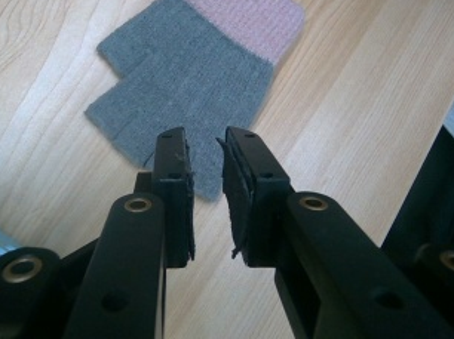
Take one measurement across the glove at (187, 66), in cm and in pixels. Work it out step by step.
Actual span ≈ 10.6 cm
Edges: (116, 31), (262, 103)
Span in pixels = √((262 - 116)² + (103 - 31)²) = 163 px
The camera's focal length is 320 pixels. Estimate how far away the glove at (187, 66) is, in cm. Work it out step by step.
Distance = focal length × actual span / span in pixels = 320 × 10.6 / 163 = 20.8 cm
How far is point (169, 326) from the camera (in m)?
0.182
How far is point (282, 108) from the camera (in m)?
0.216
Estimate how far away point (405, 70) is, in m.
0.233
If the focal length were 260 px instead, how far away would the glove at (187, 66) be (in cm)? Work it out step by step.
Distance = focal length × actual span / span in pixels = 260 × 10.6 / 163 = 16.9 cm
